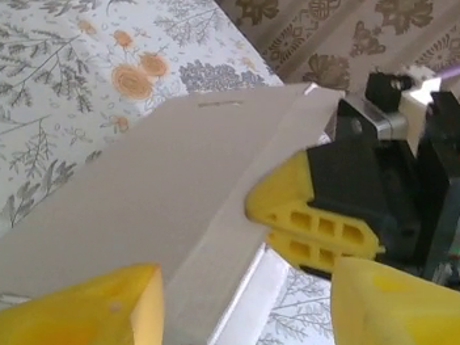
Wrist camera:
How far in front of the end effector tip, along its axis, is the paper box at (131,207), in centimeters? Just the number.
14.9

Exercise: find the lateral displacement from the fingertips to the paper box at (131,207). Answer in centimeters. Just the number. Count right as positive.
-5.9

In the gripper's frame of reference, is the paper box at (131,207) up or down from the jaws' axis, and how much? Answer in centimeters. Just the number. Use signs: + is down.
9.9

